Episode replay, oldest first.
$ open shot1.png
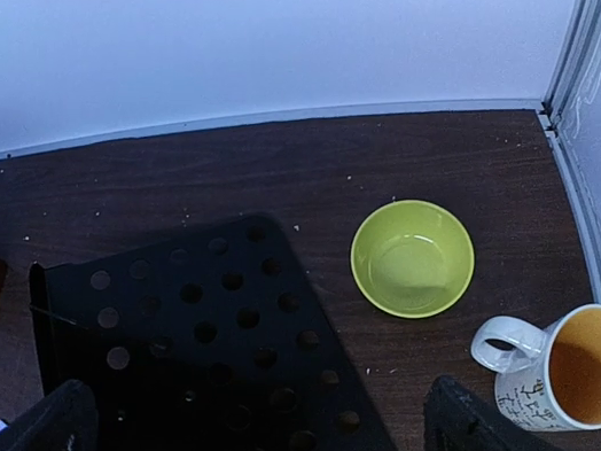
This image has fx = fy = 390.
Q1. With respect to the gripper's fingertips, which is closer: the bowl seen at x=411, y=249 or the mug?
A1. mug

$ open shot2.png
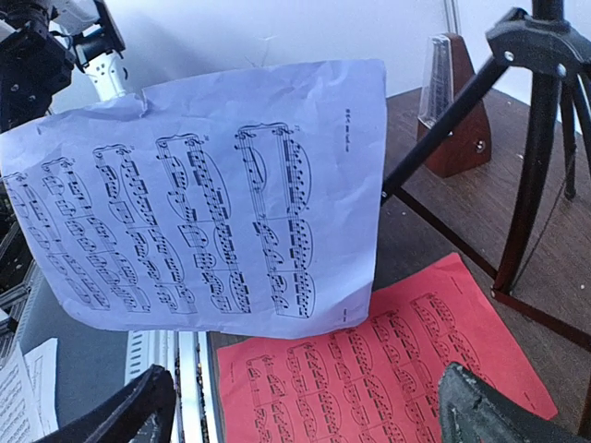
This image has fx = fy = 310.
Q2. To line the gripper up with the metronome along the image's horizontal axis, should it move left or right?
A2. right

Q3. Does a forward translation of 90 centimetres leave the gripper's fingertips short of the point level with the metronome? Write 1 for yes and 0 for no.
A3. 0

